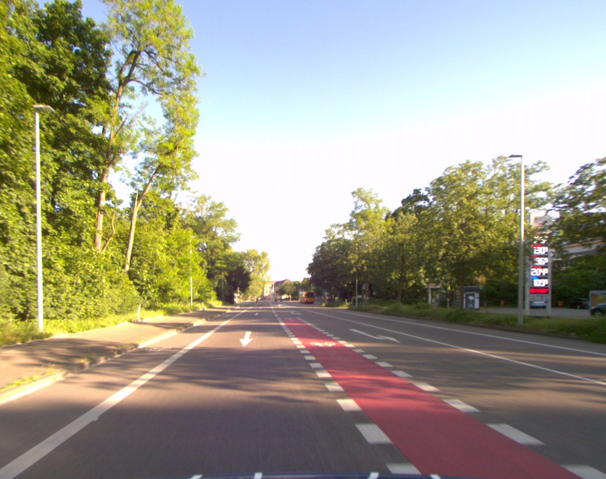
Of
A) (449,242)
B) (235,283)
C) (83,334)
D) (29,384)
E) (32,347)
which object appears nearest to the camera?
(29,384)

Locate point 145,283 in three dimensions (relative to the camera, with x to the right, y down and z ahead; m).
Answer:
(-12.96, 3.46, 26.52)

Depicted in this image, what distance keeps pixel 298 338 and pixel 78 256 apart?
1442cm

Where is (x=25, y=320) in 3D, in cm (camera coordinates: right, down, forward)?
(-1125, 316, 1221)

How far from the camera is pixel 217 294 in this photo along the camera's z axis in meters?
63.4

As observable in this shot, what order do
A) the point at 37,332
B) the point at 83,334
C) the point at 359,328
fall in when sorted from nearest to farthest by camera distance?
the point at 37,332 < the point at 83,334 < the point at 359,328

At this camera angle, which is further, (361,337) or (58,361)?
(361,337)

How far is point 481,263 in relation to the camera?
21.9 m

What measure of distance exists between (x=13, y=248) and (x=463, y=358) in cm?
1629

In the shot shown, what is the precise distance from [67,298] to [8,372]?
29.0 feet

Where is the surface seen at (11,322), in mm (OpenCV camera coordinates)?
(-11084, 3024, 11373)

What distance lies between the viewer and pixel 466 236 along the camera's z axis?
22142 mm

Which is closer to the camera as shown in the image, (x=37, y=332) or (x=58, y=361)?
(x=58, y=361)

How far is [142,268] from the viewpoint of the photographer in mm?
27348

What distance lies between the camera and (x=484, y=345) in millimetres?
12205

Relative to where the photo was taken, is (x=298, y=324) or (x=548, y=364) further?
(x=298, y=324)

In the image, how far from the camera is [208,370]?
7441 mm

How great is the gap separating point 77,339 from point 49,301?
2.73 m

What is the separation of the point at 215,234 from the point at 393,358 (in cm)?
5994

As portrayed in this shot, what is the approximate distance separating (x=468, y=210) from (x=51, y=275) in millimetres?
24351

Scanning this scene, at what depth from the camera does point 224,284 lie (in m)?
66.2

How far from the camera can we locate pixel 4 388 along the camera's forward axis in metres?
5.37

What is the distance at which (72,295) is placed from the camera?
47.3 feet
